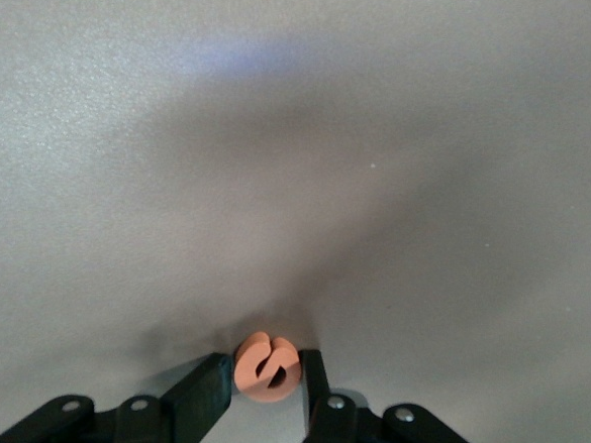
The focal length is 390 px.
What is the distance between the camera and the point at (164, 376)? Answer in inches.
5.9 in

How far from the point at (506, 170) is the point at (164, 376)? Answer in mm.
151 mm

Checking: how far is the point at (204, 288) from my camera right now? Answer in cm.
14.2 cm

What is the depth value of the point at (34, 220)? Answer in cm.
12.9 cm

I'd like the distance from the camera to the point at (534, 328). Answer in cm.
16.4 cm

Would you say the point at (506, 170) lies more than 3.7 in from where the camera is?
yes

